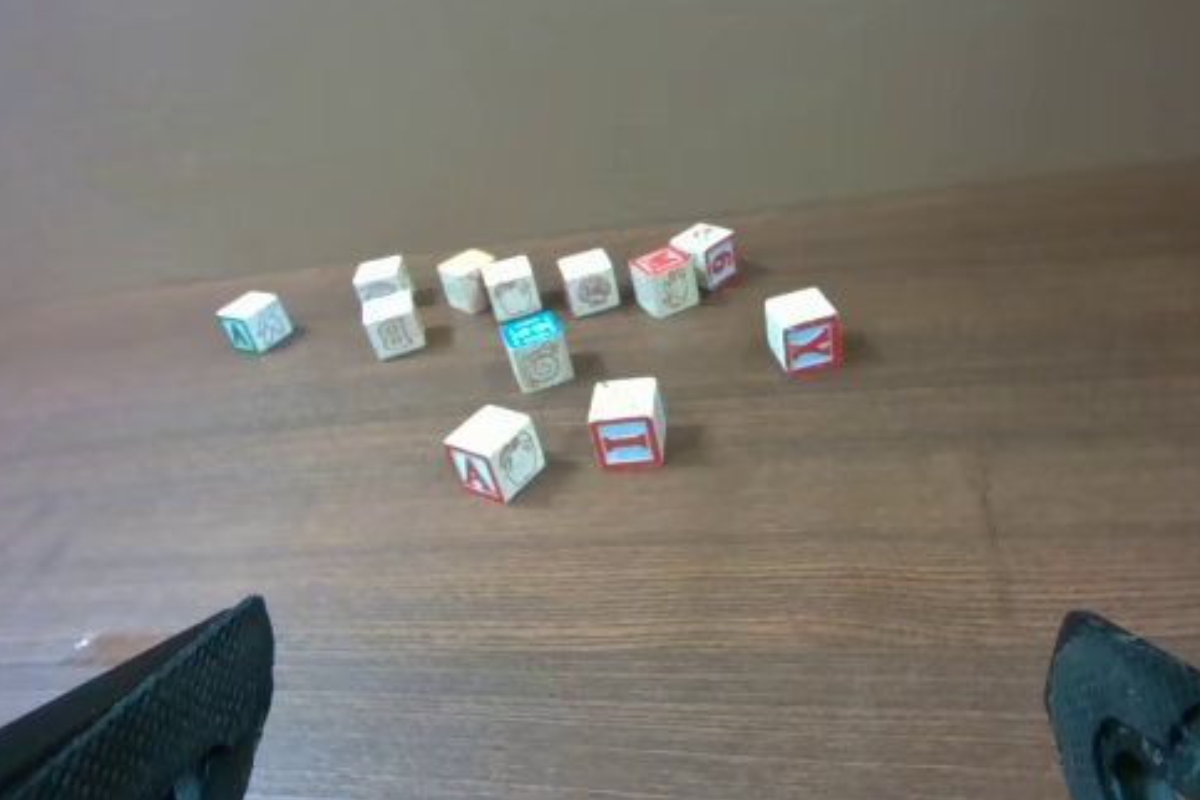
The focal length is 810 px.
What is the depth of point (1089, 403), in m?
0.355
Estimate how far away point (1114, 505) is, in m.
0.304
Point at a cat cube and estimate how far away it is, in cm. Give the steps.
Location: (257, 324)
Opposite edges: (227, 336), (282, 308)
Apparent span = sqrt((282 - 227)**2 + (336 - 308)**2) = 62 px
True span ~ 4.1 cm
Distance from the camera = focal length * true span / apparent span = 810 * 4.1 / 62 = 53.6 cm
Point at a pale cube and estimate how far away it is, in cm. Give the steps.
Location: (587, 267)
Opposite edges: (582, 254), (598, 312)
Apparent span = sqrt((598 - 582)**2 + (312 - 254)**2) = 60 px
True span ~ 3.7 cm
Distance from the camera = focal length * true span / apparent span = 810 * 3.7 / 60 = 50.0 cm
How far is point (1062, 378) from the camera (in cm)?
37.1
